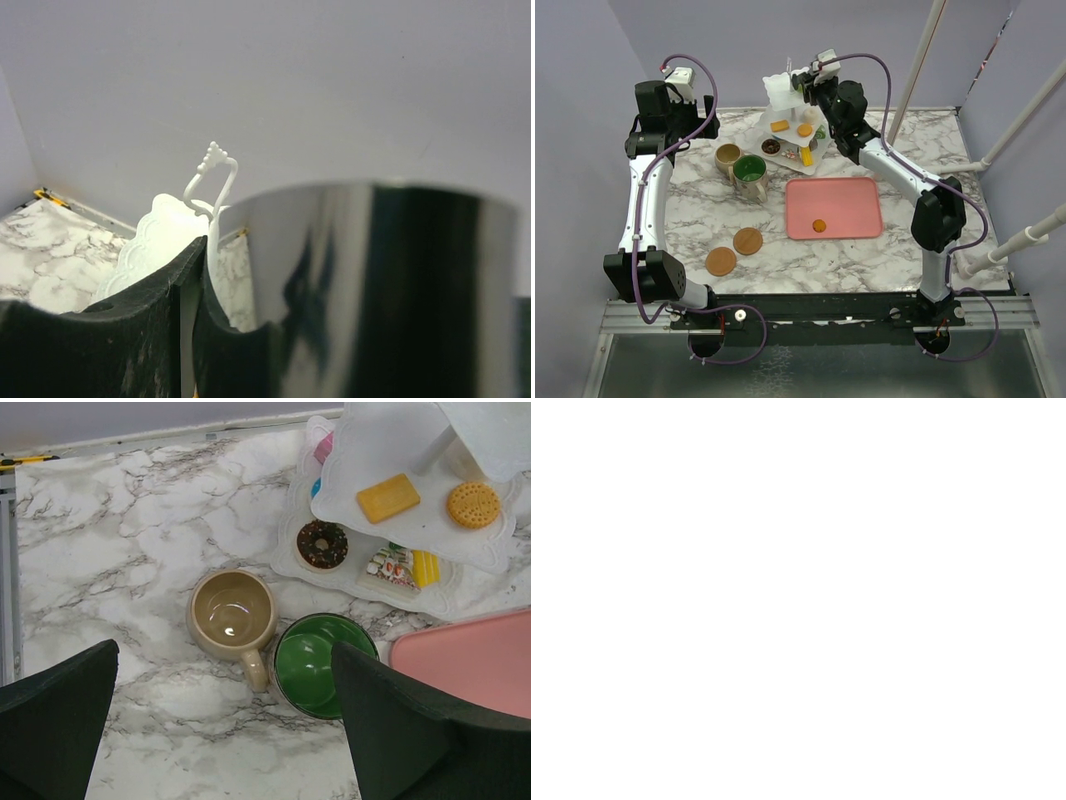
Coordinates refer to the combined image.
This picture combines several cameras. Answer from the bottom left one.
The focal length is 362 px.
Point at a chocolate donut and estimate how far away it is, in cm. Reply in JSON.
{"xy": [321, 544], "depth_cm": 46.2}
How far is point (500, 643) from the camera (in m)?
0.46
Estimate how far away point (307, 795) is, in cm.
41.5
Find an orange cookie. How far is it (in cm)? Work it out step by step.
Location: (473, 505)
Edges: (446, 505), (500, 505)
Size in the image = 500 - 446 = 54 px
Actual size ≈ 5.1 cm
Distance from the camera = focal length · actual size / size in the image = 362 · 5.1 / 54 = 34.2 cm
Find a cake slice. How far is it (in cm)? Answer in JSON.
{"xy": [399, 567], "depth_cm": 43.9}
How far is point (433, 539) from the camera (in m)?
0.35
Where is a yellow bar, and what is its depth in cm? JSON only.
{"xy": [388, 498], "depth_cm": 35.4}
